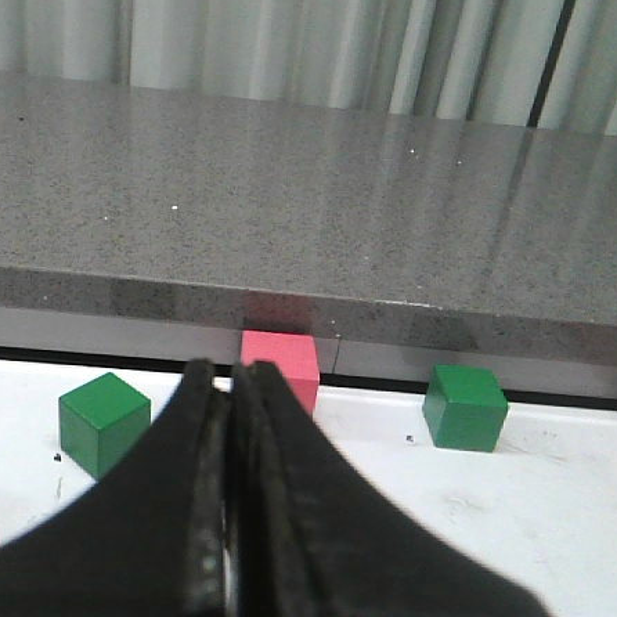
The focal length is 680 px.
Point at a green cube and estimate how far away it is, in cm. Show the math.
Pixel: (466, 404)
Edges: (460, 450), (469, 367)
Size in the image = √((469 - 460)² + (450 - 367)²) = 83 px
True size ≈ 6.7 cm
Distance = focal length · true size / size in the image = 680 · 6.7 / 83 = 54.9 cm
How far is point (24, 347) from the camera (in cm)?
60.6
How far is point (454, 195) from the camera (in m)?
0.807
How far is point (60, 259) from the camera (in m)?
0.575
